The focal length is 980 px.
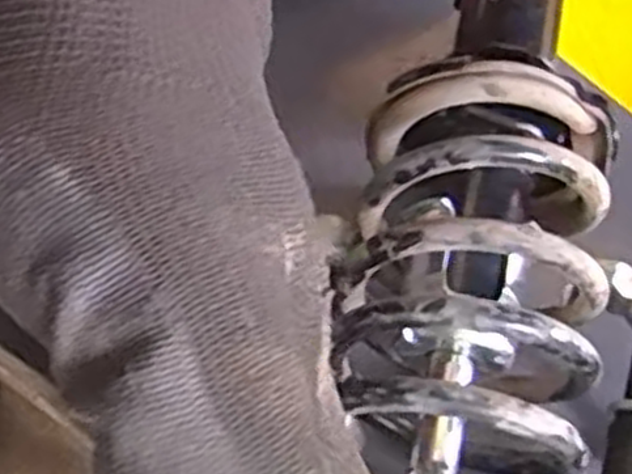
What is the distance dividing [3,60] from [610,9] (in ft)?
1.885

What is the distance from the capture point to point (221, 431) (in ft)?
0.371

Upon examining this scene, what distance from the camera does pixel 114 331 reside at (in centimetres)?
11.7

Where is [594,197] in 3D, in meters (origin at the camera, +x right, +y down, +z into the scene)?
(0.132, -0.019, 0.459)

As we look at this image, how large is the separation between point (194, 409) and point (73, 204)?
29 millimetres

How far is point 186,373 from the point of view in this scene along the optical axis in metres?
0.114

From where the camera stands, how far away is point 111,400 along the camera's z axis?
4.47 inches

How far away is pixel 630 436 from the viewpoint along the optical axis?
42.3 cm

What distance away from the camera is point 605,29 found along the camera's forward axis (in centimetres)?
63.1

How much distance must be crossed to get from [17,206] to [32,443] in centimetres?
4.8

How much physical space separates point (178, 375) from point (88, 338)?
0.042ft

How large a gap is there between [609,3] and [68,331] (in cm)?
59.4

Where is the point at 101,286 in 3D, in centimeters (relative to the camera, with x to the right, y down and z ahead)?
(-2.5, 0.6, 11.8)

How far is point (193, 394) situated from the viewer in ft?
0.374

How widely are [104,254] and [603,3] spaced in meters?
0.590

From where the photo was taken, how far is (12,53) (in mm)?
132

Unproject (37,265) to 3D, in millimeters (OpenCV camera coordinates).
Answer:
(-34, 3, 121)

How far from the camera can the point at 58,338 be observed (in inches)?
4.72
